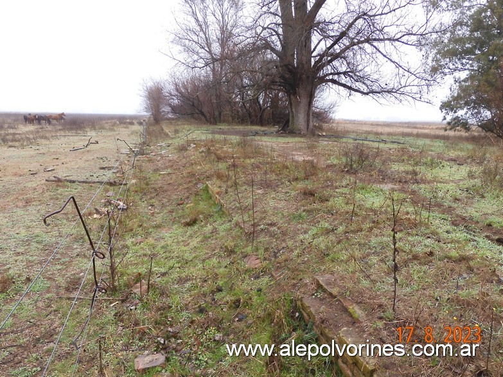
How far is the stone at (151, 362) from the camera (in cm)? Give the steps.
Edge pixels: (134, 365), (165, 355)
True size ~ 26.1 cm
Apparent size = sqrt((165 - 134)**2 + (365 - 355)**2) = 33 px
Focal length ~ 300 px
Distance from the camera = focal length * true size / apparent size = 300 * 26.1 / 33 = 237.3 cm
